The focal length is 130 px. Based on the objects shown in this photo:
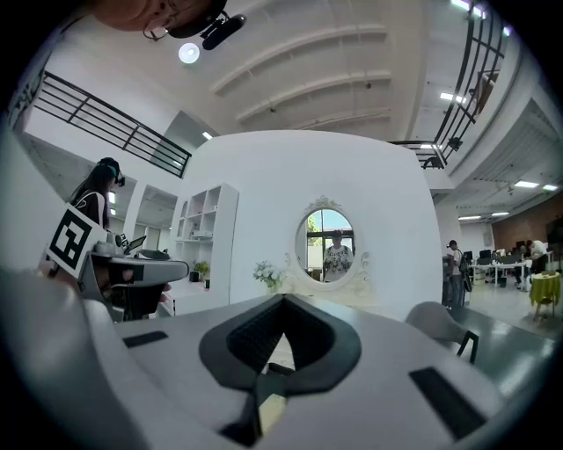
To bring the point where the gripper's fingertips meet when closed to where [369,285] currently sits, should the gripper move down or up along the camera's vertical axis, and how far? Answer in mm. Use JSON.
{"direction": "down", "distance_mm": 331}

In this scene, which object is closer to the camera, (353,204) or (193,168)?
(353,204)

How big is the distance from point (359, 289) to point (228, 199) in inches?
58.07

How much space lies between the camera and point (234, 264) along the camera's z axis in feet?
4.287

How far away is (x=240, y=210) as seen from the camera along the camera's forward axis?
1.435m

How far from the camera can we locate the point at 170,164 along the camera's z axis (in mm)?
2376

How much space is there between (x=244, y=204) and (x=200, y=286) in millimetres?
1034

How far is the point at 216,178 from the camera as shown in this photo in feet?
5.977

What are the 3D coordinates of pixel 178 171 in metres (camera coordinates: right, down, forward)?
(-2.608, -1.401, 2.649)

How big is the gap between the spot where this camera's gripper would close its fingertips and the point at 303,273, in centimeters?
93.2

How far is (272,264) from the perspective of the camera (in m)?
1.085

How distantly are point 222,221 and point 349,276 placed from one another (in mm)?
1257

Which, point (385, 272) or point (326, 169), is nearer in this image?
point (385, 272)

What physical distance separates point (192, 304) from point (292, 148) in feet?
5.993

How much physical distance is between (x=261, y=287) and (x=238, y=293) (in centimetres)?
32.3

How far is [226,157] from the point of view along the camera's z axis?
6.162ft

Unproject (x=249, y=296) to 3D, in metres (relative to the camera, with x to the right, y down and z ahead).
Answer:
(-0.316, 0.633, 1.135)

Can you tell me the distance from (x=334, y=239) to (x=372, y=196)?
0.448m

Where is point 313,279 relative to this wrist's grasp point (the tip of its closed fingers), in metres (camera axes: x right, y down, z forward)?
(0.233, 0.337, 0.851)

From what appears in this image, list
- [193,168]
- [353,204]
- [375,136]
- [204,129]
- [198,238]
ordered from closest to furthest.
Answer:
[353,204], [198,238], [193,168], [204,129], [375,136]

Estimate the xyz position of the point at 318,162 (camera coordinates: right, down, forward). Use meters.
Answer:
(0.323, -0.623, 1.158)

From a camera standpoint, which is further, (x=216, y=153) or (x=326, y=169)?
(x=216, y=153)

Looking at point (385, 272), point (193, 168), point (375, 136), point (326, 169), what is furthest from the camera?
point (375, 136)

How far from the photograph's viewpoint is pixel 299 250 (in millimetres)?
1060

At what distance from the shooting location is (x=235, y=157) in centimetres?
176.2

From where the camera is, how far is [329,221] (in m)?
1.019

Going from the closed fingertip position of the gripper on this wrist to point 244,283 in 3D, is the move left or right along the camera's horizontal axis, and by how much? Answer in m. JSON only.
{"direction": "left", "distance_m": 0.362}
